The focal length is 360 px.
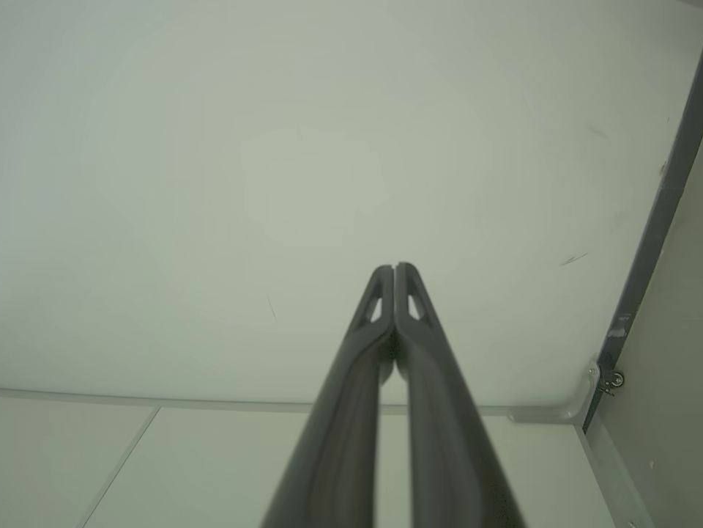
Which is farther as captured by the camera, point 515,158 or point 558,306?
point 558,306

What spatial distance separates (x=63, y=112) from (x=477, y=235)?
0.84 metres

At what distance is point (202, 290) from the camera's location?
899mm

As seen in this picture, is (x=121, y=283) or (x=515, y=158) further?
(x=121, y=283)

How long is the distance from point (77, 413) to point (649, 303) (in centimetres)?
151.8

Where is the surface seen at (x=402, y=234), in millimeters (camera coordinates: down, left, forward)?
(-64, -109, 771)

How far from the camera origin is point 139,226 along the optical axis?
81.8 centimetres

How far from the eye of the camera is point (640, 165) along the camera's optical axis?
634mm

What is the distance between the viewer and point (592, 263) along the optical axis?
29.65 inches

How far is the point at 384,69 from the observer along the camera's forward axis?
0.61 meters

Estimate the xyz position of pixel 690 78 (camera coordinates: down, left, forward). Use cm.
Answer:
(-31.2, -56.9, 55.0)

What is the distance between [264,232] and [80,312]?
0.59 m

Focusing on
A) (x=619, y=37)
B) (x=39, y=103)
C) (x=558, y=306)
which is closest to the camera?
(x=619, y=37)

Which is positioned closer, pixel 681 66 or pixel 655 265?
pixel 681 66

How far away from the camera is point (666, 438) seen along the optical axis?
694mm

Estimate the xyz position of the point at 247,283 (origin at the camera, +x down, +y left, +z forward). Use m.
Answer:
(0.046, 0.245, 0.877)

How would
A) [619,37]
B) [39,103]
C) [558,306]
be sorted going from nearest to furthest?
[619,37], [39,103], [558,306]

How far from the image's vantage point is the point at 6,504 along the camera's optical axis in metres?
0.85

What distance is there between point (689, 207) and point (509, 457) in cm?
70.1

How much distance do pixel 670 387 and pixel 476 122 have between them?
2.171 ft

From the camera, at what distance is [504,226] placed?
732mm

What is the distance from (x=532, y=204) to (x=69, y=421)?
1.34 metres

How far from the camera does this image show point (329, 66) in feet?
2.01
